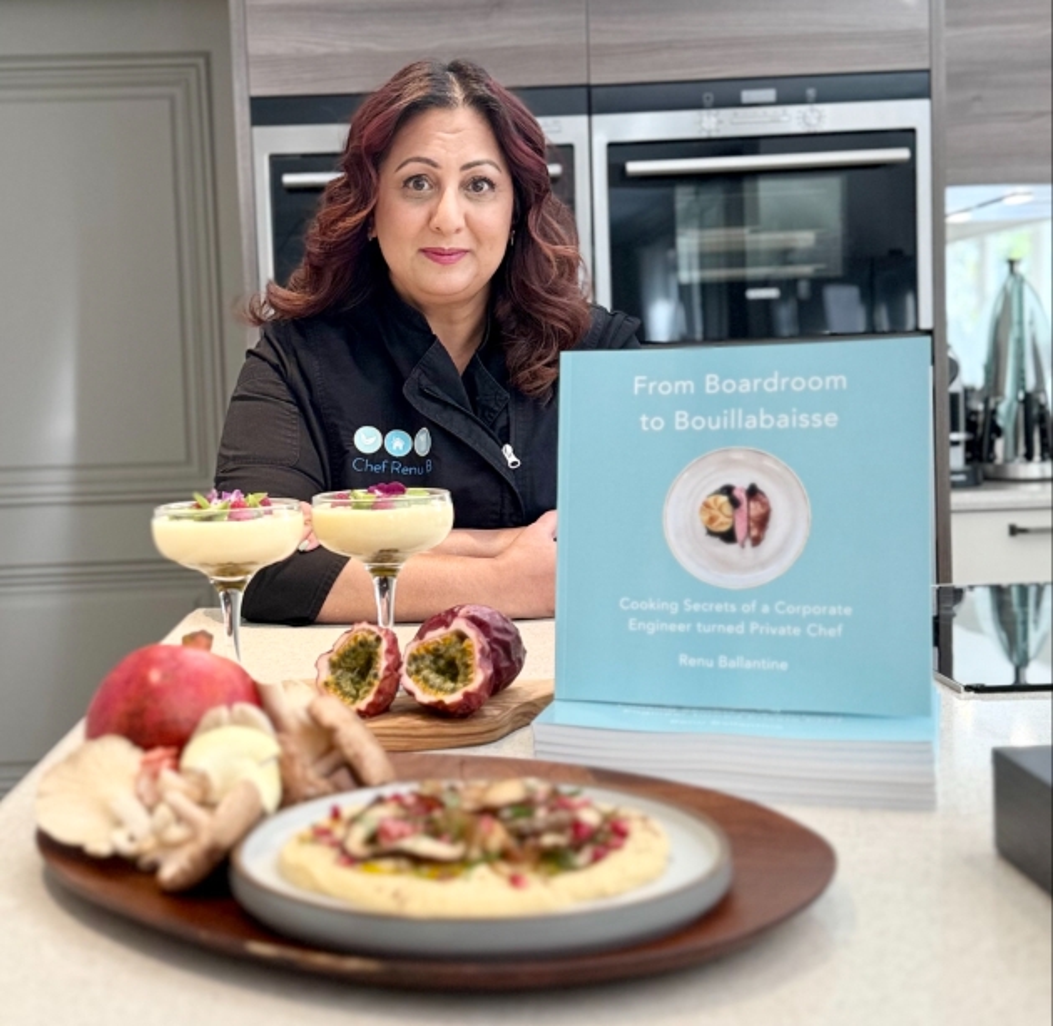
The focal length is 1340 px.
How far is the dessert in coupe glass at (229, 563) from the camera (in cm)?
118.6
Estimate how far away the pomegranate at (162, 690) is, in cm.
76.9
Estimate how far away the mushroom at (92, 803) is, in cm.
70.9
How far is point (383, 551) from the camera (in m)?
1.225
